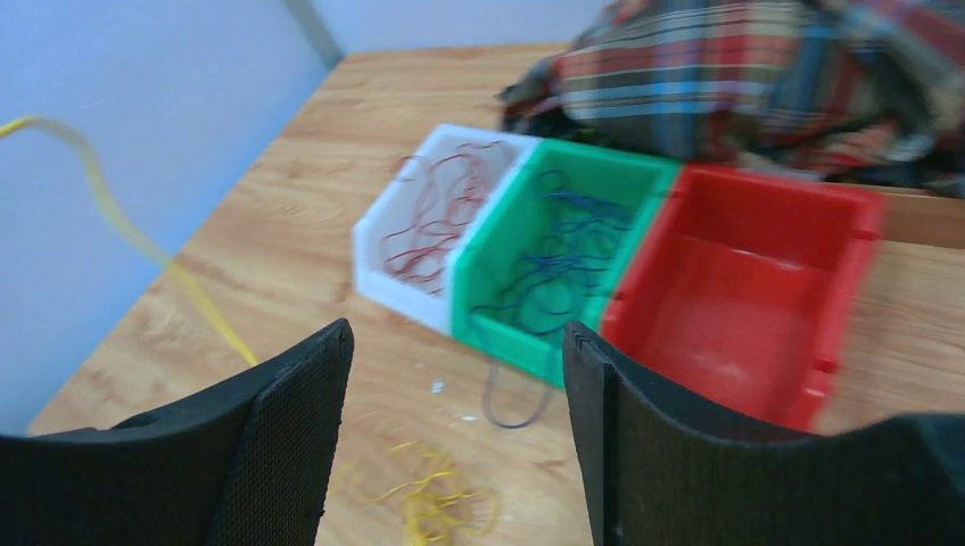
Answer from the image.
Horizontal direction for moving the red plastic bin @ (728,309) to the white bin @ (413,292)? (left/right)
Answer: Left.
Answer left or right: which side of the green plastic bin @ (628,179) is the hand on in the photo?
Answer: Left.
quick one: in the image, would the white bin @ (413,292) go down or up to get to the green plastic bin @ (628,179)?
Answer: Up.
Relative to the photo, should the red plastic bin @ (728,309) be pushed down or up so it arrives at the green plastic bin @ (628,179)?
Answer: Up.
